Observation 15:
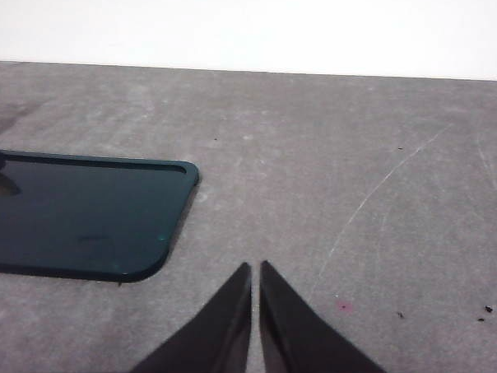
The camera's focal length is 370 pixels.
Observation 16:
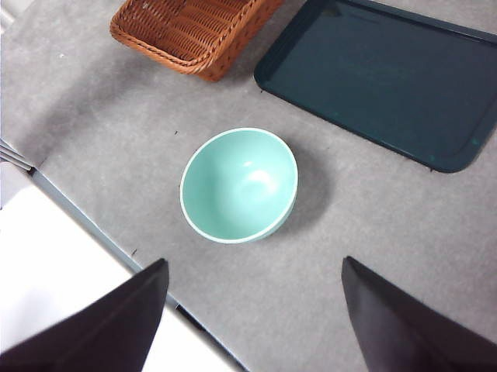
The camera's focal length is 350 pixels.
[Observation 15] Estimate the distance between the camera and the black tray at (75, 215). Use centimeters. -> 33.0
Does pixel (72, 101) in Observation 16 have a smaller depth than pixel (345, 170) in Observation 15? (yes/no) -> no
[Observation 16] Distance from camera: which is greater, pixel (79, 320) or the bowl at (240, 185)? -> bowl at (240, 185)
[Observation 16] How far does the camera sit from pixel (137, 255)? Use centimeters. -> 40.3
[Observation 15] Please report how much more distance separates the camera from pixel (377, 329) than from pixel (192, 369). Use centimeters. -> 17.2
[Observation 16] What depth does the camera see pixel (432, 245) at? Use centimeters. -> 31.7
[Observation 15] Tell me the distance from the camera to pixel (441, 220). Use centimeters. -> 33.4
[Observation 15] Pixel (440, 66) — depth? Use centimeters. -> 66.2
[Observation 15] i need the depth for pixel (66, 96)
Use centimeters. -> 57.9
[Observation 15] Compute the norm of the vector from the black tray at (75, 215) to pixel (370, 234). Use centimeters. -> 25.8
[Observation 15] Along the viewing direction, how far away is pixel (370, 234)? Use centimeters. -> 31.7
